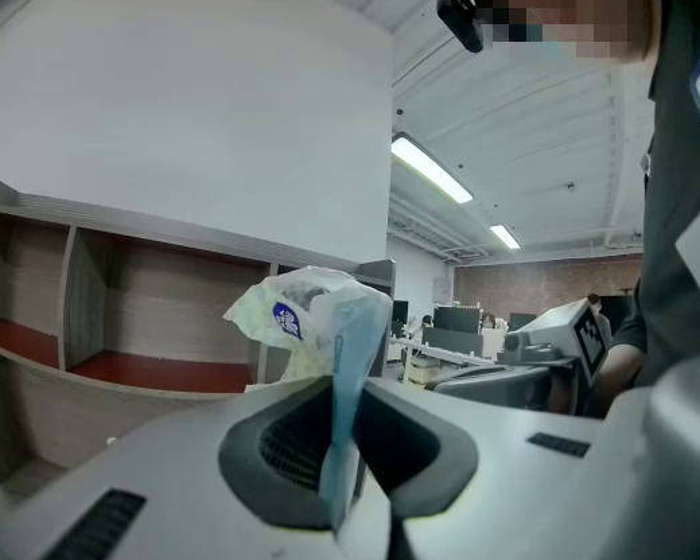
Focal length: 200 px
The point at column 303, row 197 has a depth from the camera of 474 millimeters.
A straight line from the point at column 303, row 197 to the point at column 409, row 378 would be 3063 millimeters long.
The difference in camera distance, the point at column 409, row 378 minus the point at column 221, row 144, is 2453 millimeters.
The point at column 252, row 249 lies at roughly 387 millimeters from the camera.
